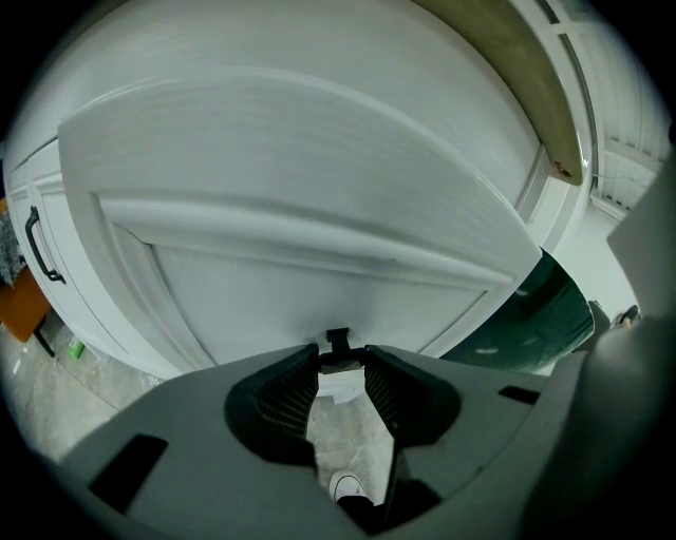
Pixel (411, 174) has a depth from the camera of 5.6 centimetres.
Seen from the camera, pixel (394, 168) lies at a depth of 5.3 centimetres.
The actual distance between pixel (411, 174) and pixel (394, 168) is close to 0.8 centimetres.
